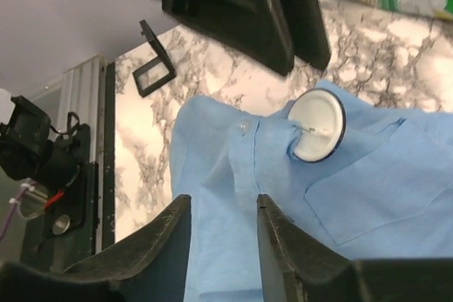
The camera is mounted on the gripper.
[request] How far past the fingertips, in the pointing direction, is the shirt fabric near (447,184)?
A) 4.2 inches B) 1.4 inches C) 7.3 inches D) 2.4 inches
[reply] D
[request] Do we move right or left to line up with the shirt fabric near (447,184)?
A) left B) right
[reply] B
